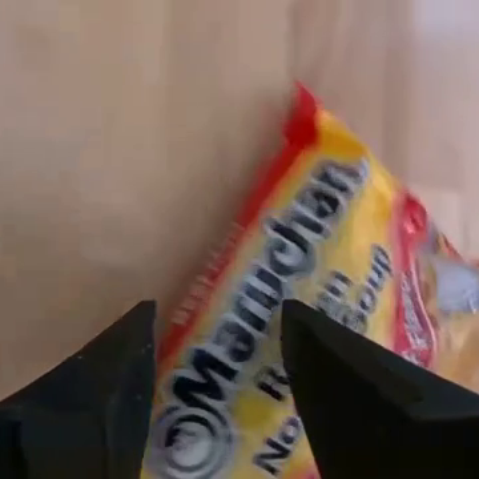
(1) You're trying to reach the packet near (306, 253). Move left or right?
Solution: right
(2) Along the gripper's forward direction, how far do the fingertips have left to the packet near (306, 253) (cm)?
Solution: 1.1
